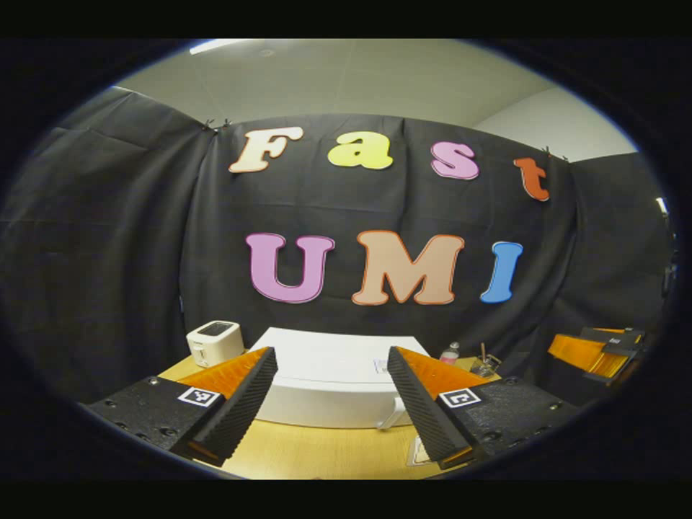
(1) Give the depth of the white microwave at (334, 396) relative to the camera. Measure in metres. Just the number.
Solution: 0.344
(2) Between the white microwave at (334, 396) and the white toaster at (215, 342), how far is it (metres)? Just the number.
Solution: 0.431
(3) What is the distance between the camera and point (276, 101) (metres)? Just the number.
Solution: 1.220
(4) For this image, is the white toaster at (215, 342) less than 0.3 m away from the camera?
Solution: no
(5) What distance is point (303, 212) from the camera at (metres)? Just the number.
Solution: 0.735
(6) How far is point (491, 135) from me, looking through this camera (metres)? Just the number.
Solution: 0.624
